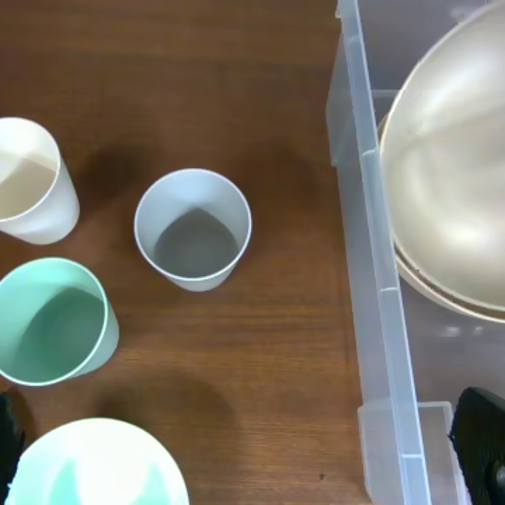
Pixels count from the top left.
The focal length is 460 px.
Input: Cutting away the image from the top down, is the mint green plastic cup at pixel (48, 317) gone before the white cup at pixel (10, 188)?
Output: no
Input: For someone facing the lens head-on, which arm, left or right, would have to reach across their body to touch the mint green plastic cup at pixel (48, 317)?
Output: left
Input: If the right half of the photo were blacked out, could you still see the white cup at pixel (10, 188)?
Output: yes
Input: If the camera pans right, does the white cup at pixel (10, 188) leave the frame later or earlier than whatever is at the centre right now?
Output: earlier
